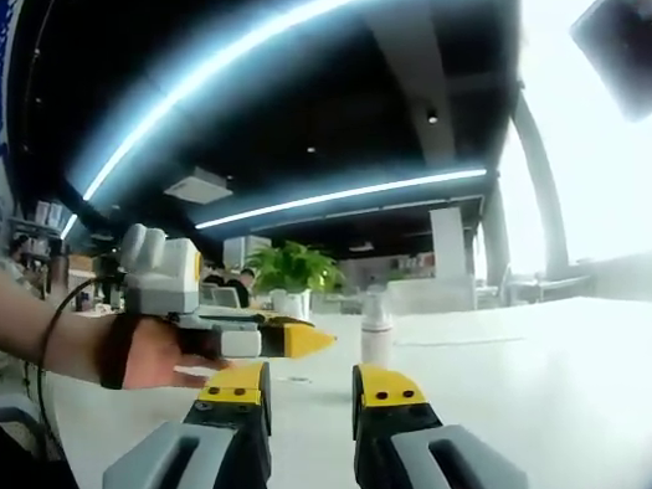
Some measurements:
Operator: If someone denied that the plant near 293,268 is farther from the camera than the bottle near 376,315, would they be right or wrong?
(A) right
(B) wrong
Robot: (B) wrong
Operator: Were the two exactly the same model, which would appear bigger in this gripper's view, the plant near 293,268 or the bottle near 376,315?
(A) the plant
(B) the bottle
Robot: (B) the bottle
